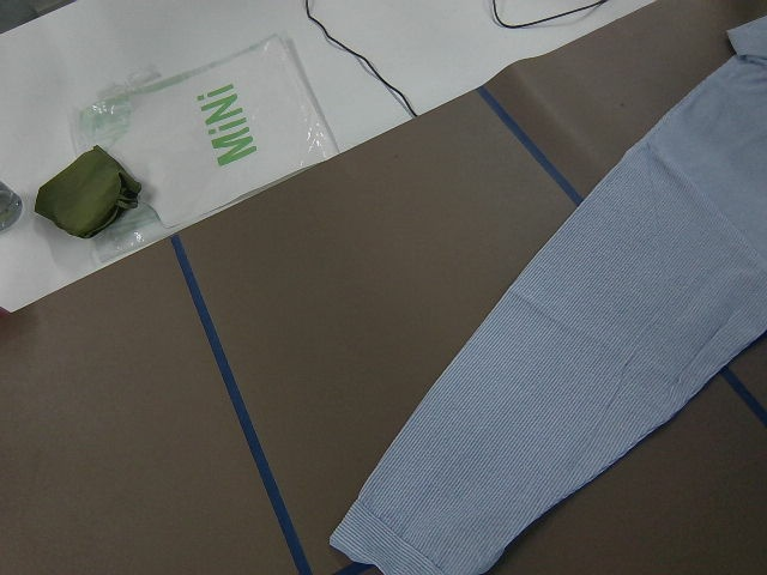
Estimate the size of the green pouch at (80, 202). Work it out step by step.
Real span: about 11.4 cm
Opposite edges: (55, 223), (123, 169)
Span in the image = sqrt((123 - 55)^2 + (223 - 169)^2) = 87 px
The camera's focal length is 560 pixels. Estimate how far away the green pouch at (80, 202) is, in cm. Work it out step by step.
Depth = focal length * real span / span in the image = 560 * 11.4 / 87 = 73.4 cm
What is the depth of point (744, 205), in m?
0.560
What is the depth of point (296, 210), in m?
0.626
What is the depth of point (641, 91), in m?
0.643
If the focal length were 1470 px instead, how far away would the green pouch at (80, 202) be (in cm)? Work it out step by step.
Depth = focal length * real span / span in the image = 1470 * 11.4 / 87 = 192.6 cm
